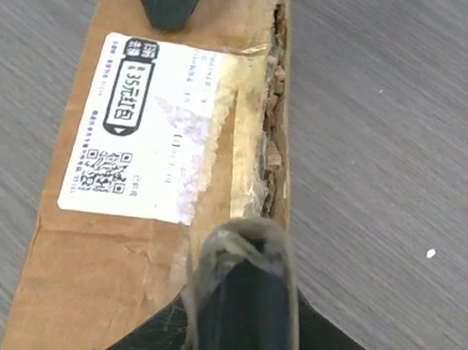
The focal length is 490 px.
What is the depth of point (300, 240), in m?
0.241
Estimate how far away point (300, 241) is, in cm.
24.1
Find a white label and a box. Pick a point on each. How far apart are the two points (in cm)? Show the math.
White label: pixel (135, 161), depth ≈ 16.7 cm
Box: pixel (171, 149), depth ≈ 17.0 cm
Difference across the image ≈ 1.3 cm
Depth difference = 17.0 - 16.7 = 0.3 cm
Total distance = √(difference across the image² + depth difference²) = √(1.3² + 0.3²) = 1.3 cm
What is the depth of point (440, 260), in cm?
24.3
